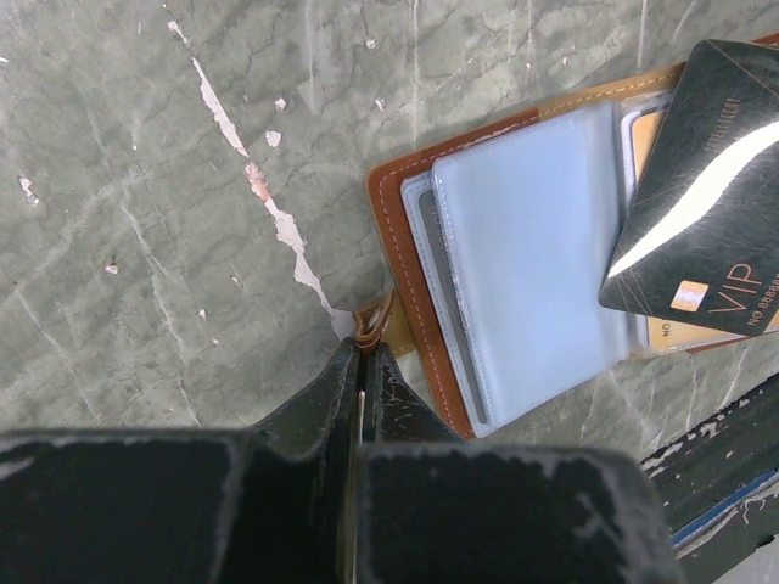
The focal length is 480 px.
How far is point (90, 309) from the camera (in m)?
0.125
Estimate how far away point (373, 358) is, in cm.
12.8
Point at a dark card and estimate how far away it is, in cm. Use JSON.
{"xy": [696, 254], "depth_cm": 15.0}
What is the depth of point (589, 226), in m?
0.151
